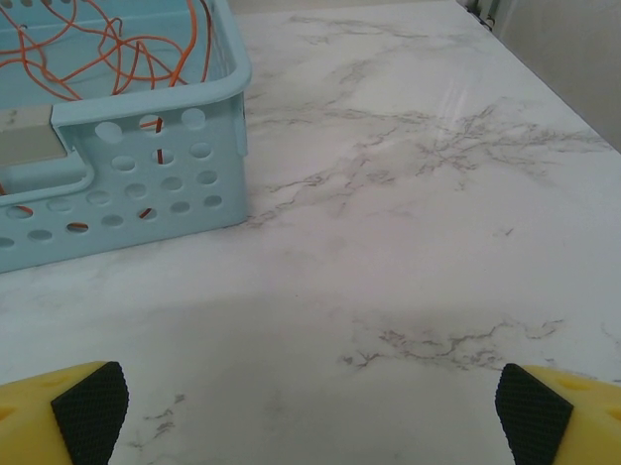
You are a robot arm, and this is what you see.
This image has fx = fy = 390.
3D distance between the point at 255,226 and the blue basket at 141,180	0.062 m
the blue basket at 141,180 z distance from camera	0.155 m
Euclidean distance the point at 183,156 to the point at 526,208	0.178 m
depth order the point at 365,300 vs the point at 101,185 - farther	The point at 365,300
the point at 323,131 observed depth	0.252 m
